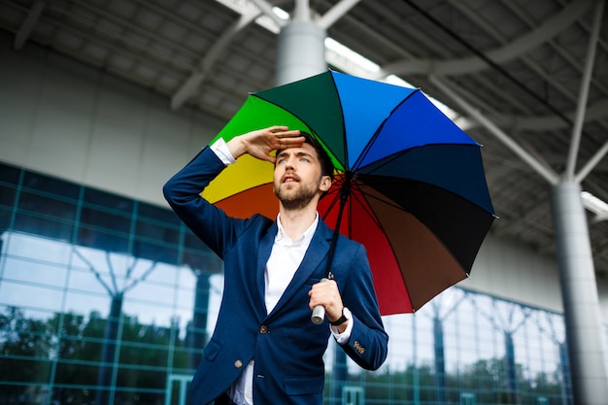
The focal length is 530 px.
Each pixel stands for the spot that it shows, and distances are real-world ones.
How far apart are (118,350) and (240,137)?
17.7 m

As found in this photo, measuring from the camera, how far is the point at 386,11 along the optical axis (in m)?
17.1

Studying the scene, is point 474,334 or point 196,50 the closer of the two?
point 196,50

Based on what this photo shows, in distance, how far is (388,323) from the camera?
27.7 meters

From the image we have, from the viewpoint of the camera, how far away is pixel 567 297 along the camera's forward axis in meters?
18.0

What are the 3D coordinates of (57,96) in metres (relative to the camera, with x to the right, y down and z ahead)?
(-8.64, -3.71, 18.59)

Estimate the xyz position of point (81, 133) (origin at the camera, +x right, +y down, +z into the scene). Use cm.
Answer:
(-794, -246, 1888)

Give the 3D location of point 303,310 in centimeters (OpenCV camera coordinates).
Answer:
(0, 43, 213)

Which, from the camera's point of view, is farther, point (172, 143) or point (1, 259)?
point (172, 143)

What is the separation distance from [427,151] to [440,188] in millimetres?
230

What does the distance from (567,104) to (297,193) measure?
22.9 meters

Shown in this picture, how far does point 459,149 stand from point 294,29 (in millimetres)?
8209

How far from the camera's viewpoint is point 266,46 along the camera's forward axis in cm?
1880

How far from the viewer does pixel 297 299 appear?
2135mm

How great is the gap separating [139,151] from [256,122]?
18567 millimetres

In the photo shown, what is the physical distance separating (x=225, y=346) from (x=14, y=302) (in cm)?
1714

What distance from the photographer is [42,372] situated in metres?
16.7

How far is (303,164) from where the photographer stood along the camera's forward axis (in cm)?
243

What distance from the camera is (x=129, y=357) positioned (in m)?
18.5

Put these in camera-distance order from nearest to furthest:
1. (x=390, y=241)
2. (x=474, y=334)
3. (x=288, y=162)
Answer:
(x=288, y=162)
(x=390, y=241)
(x=474, y=334)

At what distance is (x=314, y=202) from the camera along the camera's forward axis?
2441mm

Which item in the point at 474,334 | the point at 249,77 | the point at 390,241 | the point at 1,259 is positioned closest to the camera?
the point at 390,241
